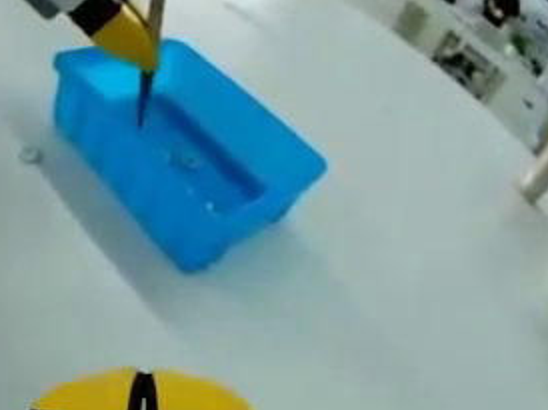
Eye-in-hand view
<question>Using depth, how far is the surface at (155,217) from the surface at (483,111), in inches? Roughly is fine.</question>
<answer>About 40 in.</answer>
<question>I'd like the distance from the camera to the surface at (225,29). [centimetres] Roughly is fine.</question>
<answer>About 53 cm.</answer>
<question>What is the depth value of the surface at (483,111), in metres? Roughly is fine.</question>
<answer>About 0.99 m.</answer>
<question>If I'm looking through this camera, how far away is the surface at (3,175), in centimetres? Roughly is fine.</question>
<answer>About 22 cm.</answer>
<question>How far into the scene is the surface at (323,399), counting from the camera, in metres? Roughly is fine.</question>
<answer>About 0.24 m.</answer>
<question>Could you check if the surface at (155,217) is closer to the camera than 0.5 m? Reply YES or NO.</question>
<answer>YES.</answer>
